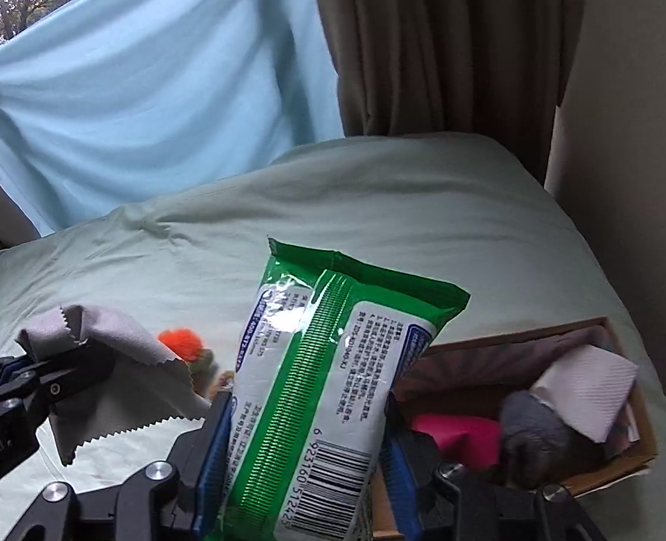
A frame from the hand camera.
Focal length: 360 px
<question>Is there a brown curtain in this image?</question>
<answer>yep</answer>
<question>Give me the direct distance from the green wipes pack located at (330, 392) to point (459, 321). I need it in centimeters. If it isn't there, say "n/a".</question>
<answer>33.8</answer>
<question>Depth of point (594, 427) from the viewer in centimeters?</question>
<answer>22.7</answer>
